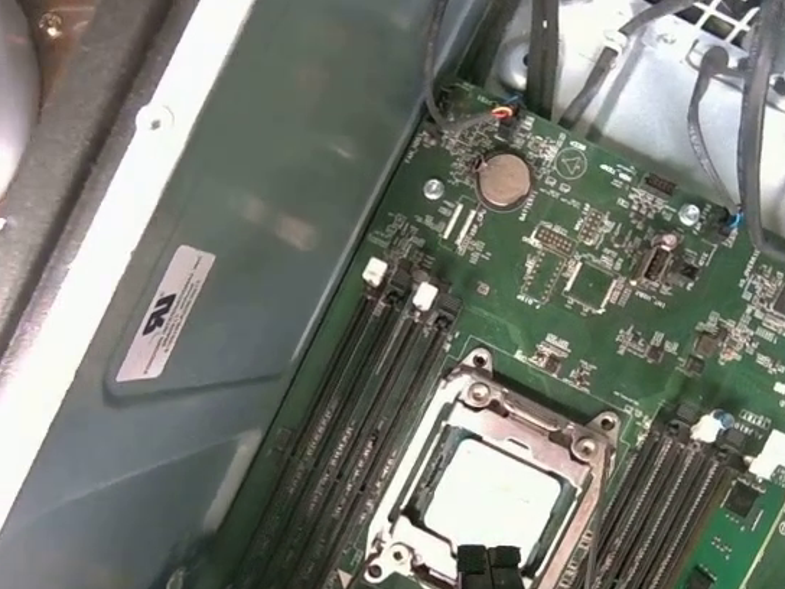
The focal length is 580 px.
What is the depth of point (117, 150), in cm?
7.8
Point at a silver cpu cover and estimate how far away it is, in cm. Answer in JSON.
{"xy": [497, 469], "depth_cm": 21.8}
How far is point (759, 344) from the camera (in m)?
0.225
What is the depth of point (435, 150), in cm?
22.6
